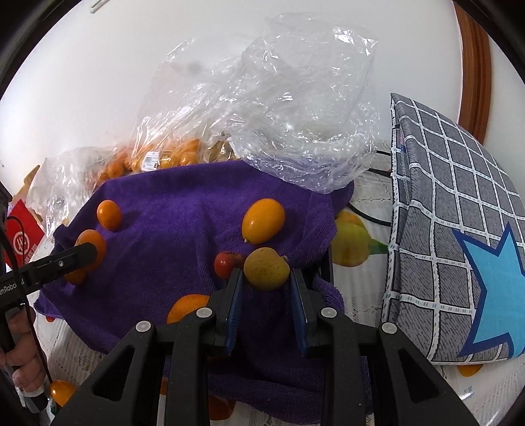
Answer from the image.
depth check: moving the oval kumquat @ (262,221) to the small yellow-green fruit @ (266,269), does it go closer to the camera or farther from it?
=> Closer
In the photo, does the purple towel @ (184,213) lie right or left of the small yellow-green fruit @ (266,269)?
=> Left
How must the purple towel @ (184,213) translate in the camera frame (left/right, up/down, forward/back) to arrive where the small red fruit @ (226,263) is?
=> 0.064 m right, 0.040 m down, 0.073 m back
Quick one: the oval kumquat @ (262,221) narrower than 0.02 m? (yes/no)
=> No
